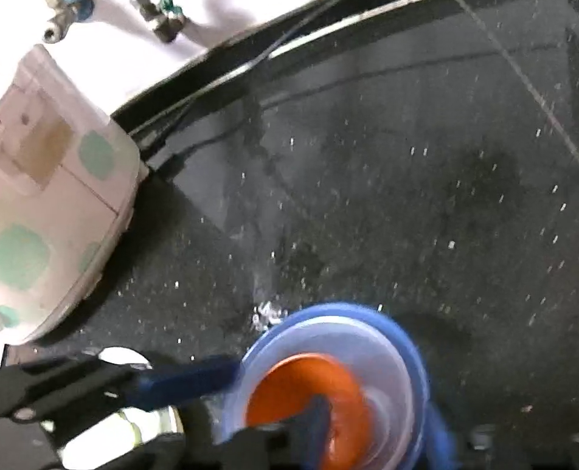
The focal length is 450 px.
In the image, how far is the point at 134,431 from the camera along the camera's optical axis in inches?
11.12

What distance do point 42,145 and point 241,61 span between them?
0.280m

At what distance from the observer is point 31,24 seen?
1.501 ft

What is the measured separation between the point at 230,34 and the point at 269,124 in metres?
0.178

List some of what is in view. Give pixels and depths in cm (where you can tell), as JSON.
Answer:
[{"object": "blue bowl", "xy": [359, 317]}, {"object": "white plate", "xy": [115, 433], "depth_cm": 28.6}, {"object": "orange bowl", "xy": [292, 393], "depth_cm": 16.9}]

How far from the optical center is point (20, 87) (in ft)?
1.023

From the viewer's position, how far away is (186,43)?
0.526m

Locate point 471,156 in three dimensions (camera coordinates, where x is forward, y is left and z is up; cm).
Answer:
(29.2, -12.2, 5.6)

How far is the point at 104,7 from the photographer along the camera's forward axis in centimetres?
47.2

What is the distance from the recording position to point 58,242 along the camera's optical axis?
1.180 feet

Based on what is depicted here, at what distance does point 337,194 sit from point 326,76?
166 millimetres

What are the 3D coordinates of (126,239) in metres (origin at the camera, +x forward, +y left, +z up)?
(0.442, 0.165, -0.001)

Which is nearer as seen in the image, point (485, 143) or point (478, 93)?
point (485, 143)

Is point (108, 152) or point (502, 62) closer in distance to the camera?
point (502, 62)

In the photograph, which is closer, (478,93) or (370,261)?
(370,261)

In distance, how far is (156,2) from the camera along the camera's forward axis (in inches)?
18.57

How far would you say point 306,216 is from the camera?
13.02 inches

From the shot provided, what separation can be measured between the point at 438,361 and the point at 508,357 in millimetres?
37
